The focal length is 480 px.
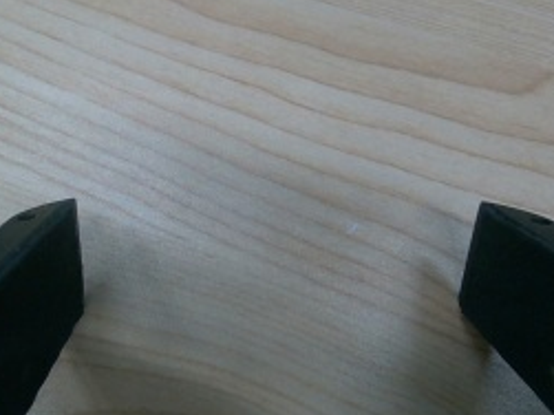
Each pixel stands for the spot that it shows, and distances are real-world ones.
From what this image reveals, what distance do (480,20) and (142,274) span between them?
0.397 ft

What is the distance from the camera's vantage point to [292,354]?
9.7cm

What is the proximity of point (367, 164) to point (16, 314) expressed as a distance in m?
0.085

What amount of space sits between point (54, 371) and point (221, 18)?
0.105 meters

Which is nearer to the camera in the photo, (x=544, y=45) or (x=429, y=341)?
(x=429, y=341)

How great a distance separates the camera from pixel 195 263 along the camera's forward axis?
0.342 ft

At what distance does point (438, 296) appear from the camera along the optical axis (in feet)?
0.348

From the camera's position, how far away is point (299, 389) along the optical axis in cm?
9.4

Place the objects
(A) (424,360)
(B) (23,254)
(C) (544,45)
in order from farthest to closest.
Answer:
1. (C) (544,45)
2. (A) (424,360)
3. (B) (23,254)

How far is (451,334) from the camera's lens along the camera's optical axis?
0.103m

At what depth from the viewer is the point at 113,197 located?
0.110 meters

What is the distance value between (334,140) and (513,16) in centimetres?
7.3

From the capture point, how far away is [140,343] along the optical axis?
3.74 inches

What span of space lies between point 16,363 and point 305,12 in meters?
0.122

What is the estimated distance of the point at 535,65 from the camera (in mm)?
140

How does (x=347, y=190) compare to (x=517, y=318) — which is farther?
(x=347, y=190)

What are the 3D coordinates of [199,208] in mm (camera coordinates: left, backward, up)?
(18, -110, 0)

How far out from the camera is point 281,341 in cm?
9.8

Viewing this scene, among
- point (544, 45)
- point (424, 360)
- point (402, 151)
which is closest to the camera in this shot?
point (424, 360)

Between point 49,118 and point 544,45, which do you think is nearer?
point 49,118

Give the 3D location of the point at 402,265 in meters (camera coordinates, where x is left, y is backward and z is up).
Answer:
(-0.027, -0.109, -0.013)

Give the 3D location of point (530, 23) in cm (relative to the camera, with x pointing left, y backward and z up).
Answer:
(-7.4, -14.8, 5.4)

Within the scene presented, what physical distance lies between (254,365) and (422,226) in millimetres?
50
